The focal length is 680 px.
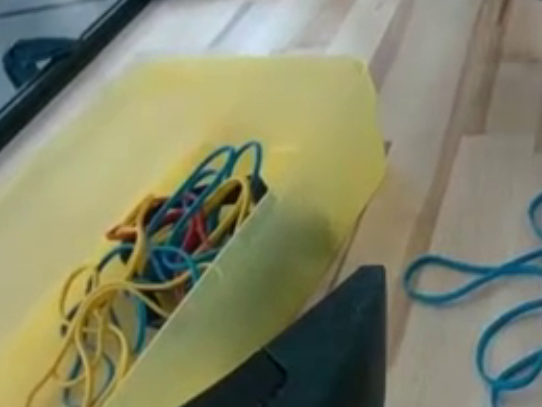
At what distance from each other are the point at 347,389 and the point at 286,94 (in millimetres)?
349

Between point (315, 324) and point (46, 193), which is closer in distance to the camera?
point (315, 324)

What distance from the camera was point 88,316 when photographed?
37.3 cm

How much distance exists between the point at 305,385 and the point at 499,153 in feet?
1.031

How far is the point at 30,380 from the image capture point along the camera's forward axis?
1.240 ft

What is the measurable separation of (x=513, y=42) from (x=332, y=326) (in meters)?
0.399

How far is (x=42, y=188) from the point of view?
427 millimetres

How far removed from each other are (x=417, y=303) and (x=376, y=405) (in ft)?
0.727

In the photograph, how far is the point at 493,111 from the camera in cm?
38.4

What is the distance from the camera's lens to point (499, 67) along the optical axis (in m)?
0.415

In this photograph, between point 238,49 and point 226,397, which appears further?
point 238,49

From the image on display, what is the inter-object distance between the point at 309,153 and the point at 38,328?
194 millimetres

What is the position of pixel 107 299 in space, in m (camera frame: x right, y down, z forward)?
(-0.081, 0.049, 0.370)

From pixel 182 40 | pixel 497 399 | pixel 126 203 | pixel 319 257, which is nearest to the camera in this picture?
pixel 497 399

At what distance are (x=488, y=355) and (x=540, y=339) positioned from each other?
2.2 centimetres

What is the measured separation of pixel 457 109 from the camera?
1.309ft

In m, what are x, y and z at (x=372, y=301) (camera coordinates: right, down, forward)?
(0.014, 0.013, 0.090)

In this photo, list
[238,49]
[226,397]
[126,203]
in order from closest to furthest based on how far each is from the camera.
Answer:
[226,397] → [126,203] → [238,49]

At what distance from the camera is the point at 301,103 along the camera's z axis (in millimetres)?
406

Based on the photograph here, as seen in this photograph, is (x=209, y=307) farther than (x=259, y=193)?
No

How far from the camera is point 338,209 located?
1.142ft

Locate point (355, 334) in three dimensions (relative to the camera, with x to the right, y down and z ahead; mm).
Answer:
(10, 15, 80)

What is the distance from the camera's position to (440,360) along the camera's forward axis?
10.93 inches
